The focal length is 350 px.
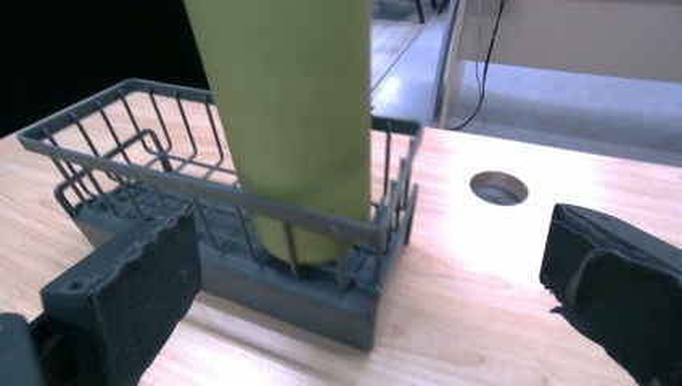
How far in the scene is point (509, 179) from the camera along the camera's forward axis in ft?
1.063

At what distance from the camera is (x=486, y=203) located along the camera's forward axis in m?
0.297

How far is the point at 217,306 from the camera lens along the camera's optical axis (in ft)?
0.757

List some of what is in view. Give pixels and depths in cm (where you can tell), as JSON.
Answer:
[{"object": "bottle", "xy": [290, 121], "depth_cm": 13.4}, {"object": "basket", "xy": [121, 161]}]

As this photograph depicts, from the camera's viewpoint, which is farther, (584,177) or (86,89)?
(86,89)

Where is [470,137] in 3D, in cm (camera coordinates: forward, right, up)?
(37.6, 14.0, 5.9)

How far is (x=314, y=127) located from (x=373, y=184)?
0.189m

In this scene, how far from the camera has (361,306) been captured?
183mm

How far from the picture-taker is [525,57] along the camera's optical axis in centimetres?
131.0

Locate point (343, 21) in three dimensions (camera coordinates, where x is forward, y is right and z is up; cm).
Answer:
(11.9, 0.1, 5.9)

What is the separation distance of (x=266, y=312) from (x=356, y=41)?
17.1 centimetres

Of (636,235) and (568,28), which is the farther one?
(568,28)

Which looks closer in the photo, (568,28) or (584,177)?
(584,177)

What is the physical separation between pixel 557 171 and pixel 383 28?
2915mm

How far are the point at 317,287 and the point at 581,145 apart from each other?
167.9cm

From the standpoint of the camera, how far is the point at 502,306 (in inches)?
8.78

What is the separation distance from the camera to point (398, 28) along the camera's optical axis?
2882 mm

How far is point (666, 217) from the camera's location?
274 millimetres
